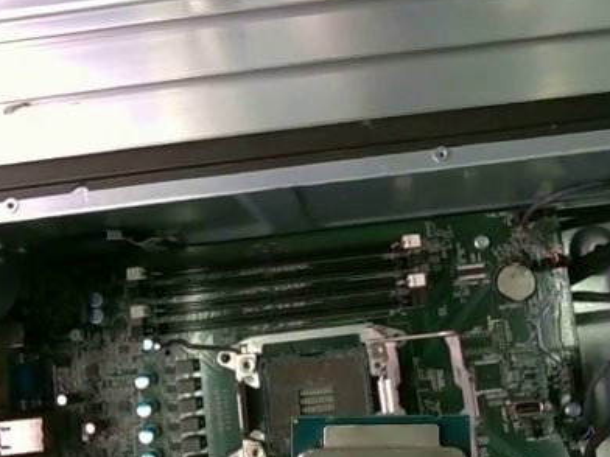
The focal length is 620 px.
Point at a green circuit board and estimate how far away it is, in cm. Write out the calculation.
Position in the image: (467, 280)
Opposite edges: (98, 419), (579, 379)
Apparent span = sqrt((579 - 98)^2 + (419 - 379)^2) = 483 px
Physical span: about 26.0 cm
Depth = focal length * physical span / apparent span = 620 * 26.0 / 483 = 33.4 cm
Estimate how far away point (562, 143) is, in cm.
19.2
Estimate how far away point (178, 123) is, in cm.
37.7
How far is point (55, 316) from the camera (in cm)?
34.1
